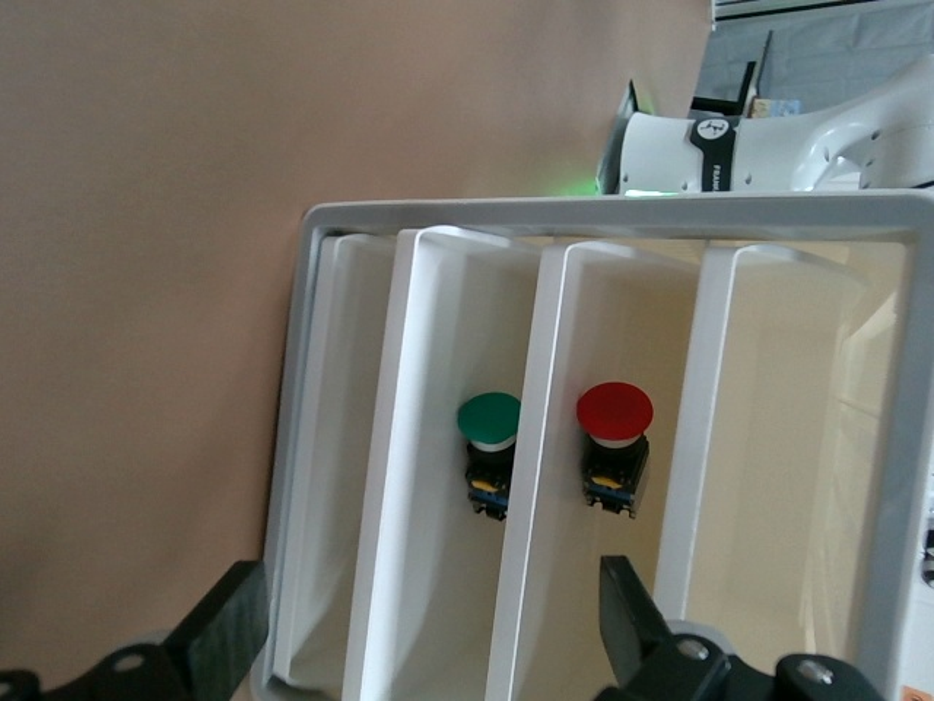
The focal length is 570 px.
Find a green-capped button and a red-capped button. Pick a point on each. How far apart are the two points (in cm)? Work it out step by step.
Green-capped button: at (488, 419), depth ≈ 31.5 cm
Red-capped button: at (615, 409), depth ≈ 28.9 cm
Gap across the image ≈ 6.5 cm
Depth gap = 31.5 - 28.9 = 2.6 cm
Distance = sqrt(gap across the image^2 + depth gap^2) = sqrt(6.5^2 + 2.6^2) = 7.0 cm
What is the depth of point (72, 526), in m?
0.235
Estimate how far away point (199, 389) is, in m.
0.277
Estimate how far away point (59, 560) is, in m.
0.232
